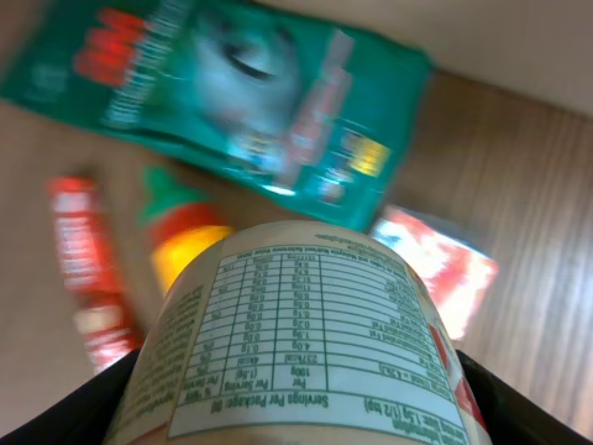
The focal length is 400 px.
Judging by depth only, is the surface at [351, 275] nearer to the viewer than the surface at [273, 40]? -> Yes.
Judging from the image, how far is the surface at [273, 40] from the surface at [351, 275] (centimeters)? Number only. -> 25.0
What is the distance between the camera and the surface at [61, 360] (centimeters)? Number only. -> 27.4
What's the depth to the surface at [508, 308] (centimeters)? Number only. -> 26.1
